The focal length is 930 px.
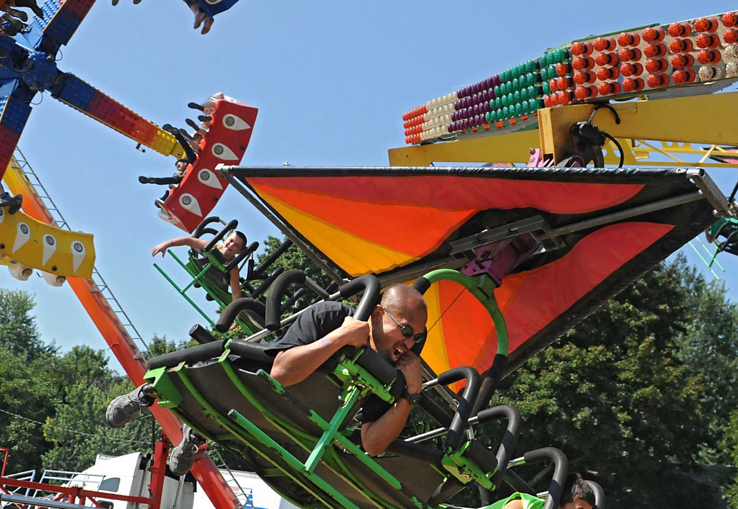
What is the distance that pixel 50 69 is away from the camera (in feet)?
37.8

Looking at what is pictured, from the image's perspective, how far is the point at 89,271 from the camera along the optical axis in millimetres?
11263

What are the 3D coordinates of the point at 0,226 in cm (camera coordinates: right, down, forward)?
(-415, -31, 1044)

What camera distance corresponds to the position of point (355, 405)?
5.34 meters

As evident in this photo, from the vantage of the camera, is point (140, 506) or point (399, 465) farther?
point (140, 506)

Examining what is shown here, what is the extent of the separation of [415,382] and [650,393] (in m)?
21.1

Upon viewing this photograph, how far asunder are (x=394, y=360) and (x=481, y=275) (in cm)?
231

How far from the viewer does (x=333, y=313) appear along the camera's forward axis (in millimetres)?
5375

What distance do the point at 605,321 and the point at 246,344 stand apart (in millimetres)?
22705

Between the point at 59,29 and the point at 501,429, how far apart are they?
16941 mm

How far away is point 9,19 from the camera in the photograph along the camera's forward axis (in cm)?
1069

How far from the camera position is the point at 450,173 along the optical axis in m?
7.23

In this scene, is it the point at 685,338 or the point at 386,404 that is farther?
the point at 685,338

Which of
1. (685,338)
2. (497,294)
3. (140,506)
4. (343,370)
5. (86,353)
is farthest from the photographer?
(86,353)

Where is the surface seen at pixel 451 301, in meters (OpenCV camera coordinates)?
(0.78, 0.44, 8.74)

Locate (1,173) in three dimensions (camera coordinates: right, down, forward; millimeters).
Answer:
(-4320, -947, 10902)

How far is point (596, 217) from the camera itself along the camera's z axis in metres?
7.14

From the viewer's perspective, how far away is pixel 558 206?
7.12m

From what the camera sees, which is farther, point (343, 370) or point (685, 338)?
point (685, 338)

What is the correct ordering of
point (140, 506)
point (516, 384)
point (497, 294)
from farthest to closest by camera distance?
point (516, 384) > point (140, 506) > point (497, 294)

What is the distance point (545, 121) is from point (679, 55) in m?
1.41

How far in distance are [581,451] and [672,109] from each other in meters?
17.3

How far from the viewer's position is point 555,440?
81.4 feet
